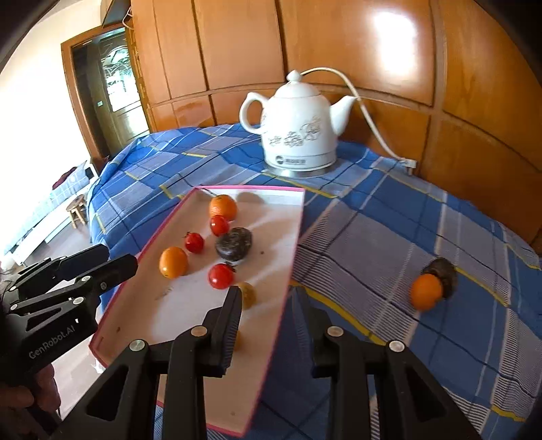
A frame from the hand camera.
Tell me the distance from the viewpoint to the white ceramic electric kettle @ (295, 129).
It's 31.2 cm away.
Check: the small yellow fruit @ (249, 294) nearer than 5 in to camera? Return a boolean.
False
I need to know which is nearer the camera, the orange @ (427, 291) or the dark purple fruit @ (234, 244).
Closer: the orange
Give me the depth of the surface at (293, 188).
About 29.4 cm.
